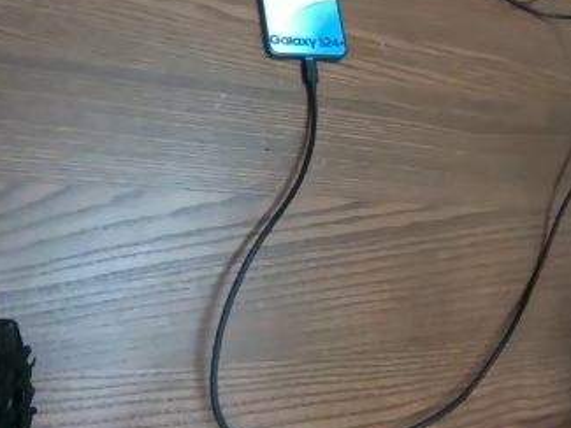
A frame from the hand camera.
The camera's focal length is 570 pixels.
> Give the depth of the phone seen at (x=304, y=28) relative to the camera. Measure in inches.
19.3
